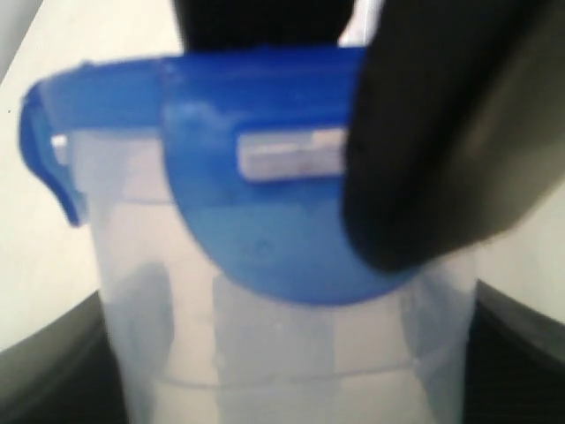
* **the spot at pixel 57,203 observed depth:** 13 inches
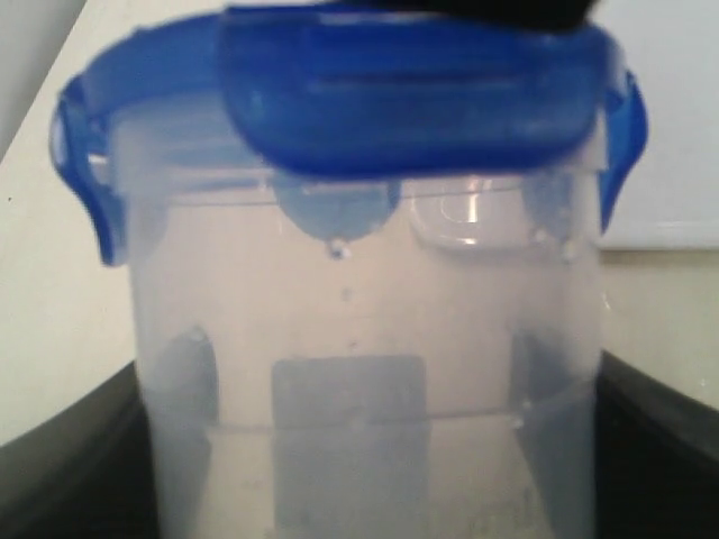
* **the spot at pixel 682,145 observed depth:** 10 inches
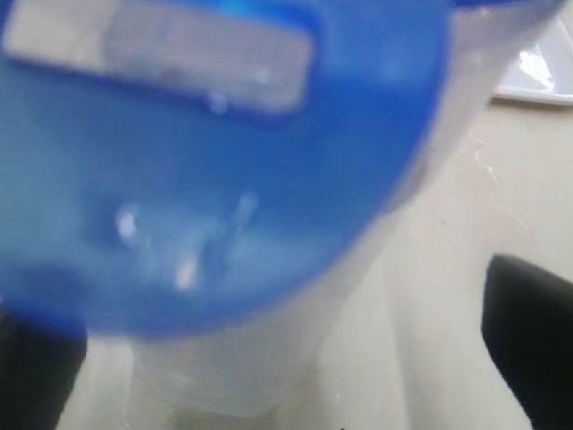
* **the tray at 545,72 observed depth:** 12 inches
